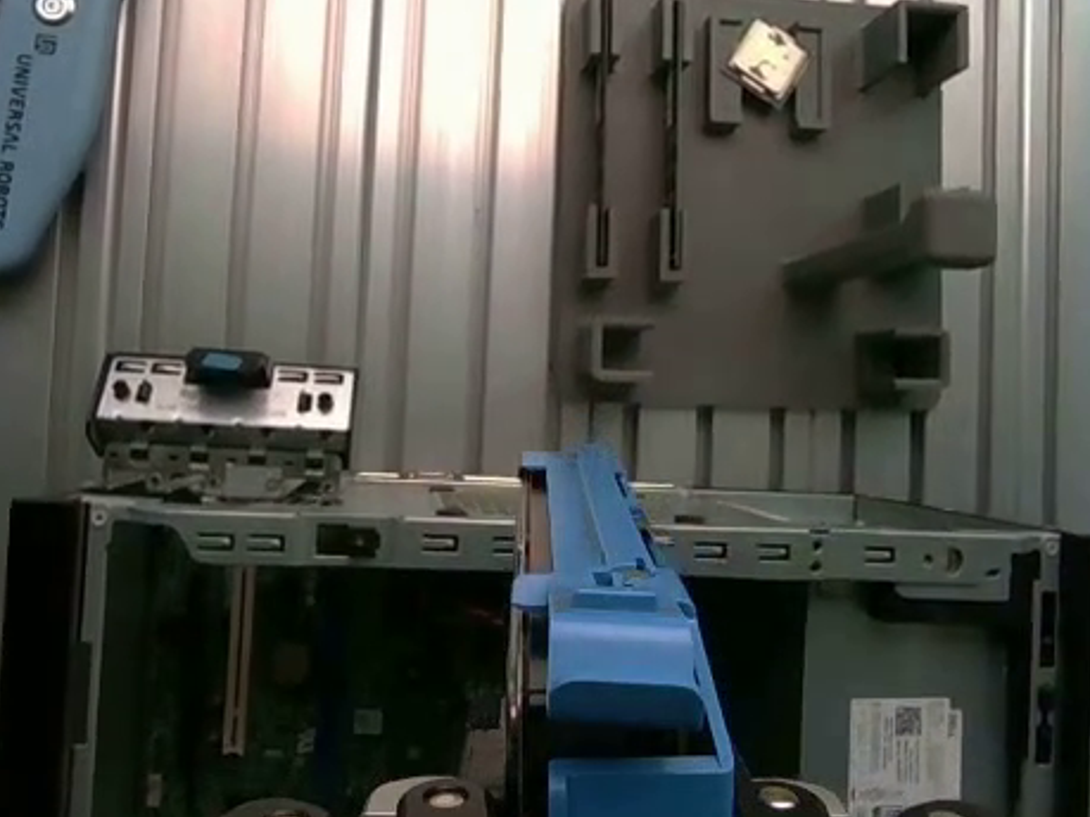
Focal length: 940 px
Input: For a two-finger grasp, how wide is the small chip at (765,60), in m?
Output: 0.036 m.
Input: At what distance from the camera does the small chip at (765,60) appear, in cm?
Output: 48.1 cm.
